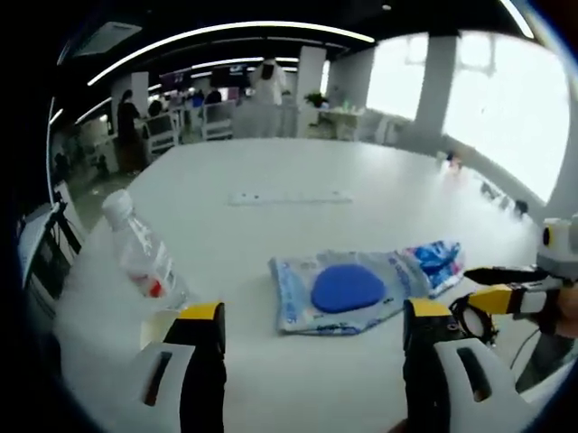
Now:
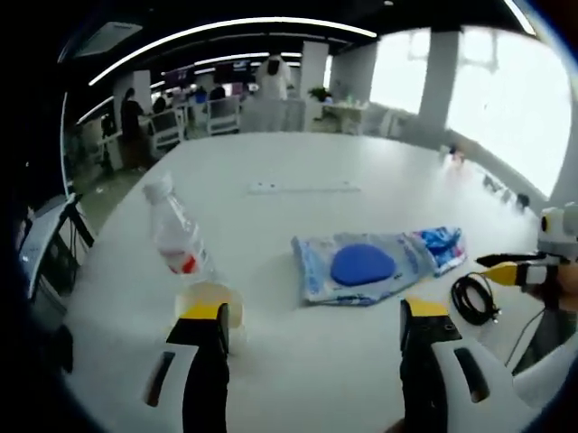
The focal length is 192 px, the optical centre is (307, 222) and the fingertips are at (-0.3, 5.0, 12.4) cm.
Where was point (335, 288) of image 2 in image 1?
[316, 315]
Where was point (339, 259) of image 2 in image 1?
[321, 282]
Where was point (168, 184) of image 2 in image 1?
[126, 205]
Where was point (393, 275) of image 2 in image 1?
[382, 300]
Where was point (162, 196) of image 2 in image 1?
[121, 218]
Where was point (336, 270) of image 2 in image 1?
[317, 295]
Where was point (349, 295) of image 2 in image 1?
[330, 324]
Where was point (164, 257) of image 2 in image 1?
[132, 280]
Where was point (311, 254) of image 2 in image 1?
[290, 277]
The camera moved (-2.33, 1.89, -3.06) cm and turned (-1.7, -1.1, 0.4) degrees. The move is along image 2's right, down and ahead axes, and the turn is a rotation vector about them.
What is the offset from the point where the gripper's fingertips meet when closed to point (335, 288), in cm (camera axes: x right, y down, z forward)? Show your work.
In image 1: (316, 315)
Lens distortion: too large to triangulate
Depth by eye ≈ 25.9 cm
Right of the camera ≈ 3.9 cm
Down from the camera ≈ 9.3 cm
Offset = (right, down, depth) − fingertips = (3.9, 9.3, 25.9) − (-0.3, 5.0, 12.4) = (4.2, 4.3, 13.5) cm
Is that point where the fingertips would close? no
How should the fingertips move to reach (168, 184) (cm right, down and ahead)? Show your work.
In image 1: (126, 205)
Lens distortion: too large to triangulate
Depth by eye ≈ 14.4 cm
Right of the camera ≈ -13.2 cm
Down from the camera ≈ -3.6 cm
Offset = (right, down, depth) − fingertips = (-13.2, -3.6, 14.4) − (-0.3, 5.0, 12.4) = (-12.9, -8.6, 2.0) cm
Is that point where the fingertips would close? no
